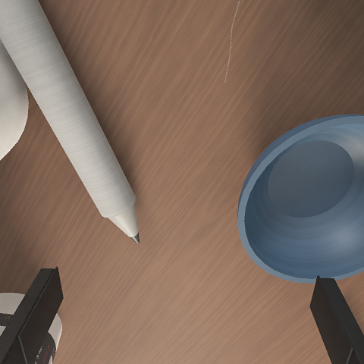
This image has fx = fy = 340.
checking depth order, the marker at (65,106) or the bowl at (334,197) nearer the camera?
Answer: The marker is the nearer one.
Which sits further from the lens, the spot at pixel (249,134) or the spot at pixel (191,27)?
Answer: The spot at pixel (249,134) is farther.
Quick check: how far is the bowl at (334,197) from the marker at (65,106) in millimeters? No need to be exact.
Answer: Roughly 139 millimetres.
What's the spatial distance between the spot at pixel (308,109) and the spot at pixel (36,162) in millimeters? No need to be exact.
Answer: They're about 132 millimetres apart.
